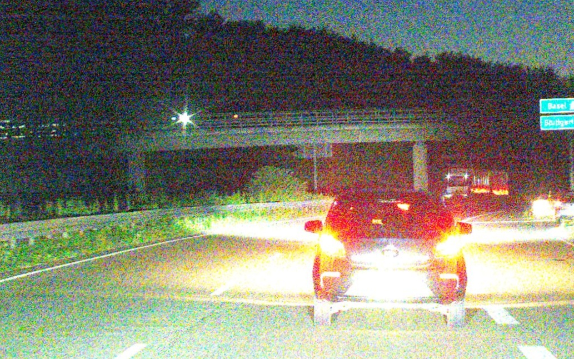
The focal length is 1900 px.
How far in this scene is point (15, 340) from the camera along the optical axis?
59.8 ft

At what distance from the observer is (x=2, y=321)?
20620 mm

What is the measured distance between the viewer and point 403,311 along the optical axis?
61.8 feet

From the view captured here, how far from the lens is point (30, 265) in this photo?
108 feet

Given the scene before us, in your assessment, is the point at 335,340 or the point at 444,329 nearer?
the point at 335,340

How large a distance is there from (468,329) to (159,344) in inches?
131

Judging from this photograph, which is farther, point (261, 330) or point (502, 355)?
point (261, 330)

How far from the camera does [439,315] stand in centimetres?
1896

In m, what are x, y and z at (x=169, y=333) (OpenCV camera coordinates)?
(-1.19, 1.55, 19.30)

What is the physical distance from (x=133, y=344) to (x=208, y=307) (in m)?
5.58

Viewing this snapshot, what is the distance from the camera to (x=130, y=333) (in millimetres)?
19269

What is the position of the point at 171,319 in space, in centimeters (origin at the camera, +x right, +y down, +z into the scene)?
(-128, 154, 2113)

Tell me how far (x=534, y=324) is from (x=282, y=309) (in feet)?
11.5

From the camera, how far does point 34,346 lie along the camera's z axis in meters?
17.7

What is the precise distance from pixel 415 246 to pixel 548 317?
3.85 m

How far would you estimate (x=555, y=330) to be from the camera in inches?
789

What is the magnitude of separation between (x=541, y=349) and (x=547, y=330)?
2456mm

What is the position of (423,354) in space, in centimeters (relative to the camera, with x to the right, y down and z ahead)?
(123, 157, 1715)

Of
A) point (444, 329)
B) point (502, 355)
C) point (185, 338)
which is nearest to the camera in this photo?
point (502, 355)

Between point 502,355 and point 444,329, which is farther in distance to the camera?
point 444,329

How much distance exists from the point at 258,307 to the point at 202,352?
6413mm

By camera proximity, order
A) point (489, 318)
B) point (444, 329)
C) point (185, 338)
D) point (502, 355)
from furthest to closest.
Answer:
point (489, 318) → point (444, 329) → point (185, 338) → point (502, 355)

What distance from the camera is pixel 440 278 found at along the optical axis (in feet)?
61.8
